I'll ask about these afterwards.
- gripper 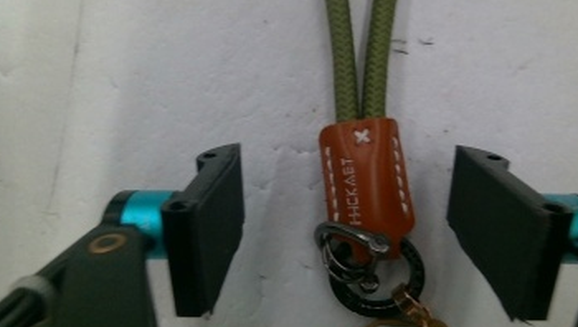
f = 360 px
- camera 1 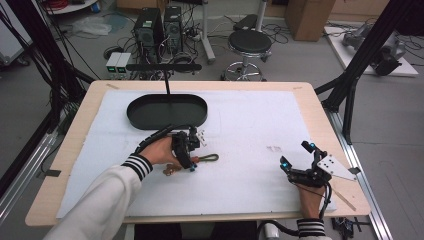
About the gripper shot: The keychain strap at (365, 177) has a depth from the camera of 9.5 cm.
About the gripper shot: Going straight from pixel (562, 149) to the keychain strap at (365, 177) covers 6.2 cm.
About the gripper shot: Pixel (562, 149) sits 10.1 cm from the camera.
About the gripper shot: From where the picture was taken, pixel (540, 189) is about 10.3 cm away.
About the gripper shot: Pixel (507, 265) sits 6.7 cm from the camera.
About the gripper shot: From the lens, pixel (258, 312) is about 11.5 cm away.
